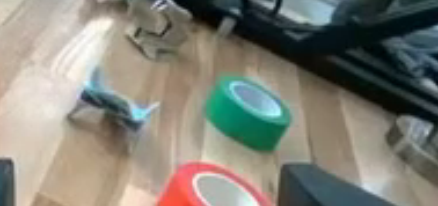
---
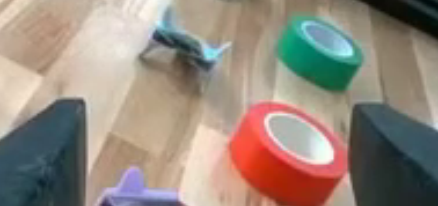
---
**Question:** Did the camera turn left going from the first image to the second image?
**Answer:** yes

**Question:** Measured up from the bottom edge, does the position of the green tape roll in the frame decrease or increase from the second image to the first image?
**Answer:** decrease

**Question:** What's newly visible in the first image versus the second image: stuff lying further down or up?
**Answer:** up

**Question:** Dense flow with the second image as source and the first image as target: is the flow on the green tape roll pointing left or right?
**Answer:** left

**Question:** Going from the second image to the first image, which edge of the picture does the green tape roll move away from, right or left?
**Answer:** right

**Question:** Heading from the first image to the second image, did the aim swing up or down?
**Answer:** down

